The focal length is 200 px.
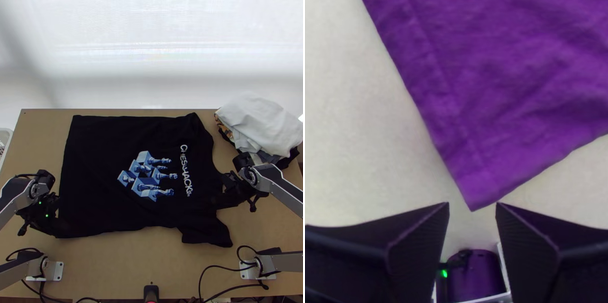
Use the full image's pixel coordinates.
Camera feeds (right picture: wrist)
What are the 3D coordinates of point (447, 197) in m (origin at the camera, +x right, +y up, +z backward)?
(-0.007, -0.034, -0.147)

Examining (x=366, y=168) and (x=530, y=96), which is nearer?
(x=530, y=96)

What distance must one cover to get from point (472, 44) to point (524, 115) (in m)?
0.054

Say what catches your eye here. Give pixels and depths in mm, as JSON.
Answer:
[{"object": "purple-looking shirt", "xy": [555, 72], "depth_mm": 105}]

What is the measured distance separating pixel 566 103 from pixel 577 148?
0.045 meters

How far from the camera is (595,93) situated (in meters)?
0.106

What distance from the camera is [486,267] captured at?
0.161 metres

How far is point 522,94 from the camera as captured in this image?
4.39 inches

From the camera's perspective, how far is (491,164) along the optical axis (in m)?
0.128

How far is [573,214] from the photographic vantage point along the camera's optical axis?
16.8 centimetres

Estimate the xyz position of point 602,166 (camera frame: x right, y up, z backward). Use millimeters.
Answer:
(131, -13, -144)

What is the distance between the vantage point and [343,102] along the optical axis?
0.363ft

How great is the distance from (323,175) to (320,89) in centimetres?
6.7

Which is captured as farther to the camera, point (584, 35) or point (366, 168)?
point (366, 168)

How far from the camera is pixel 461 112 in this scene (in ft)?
0.380

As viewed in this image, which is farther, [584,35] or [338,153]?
[338,153]

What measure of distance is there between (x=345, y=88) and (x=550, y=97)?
0.418 feet

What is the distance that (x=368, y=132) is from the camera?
0.121 metres
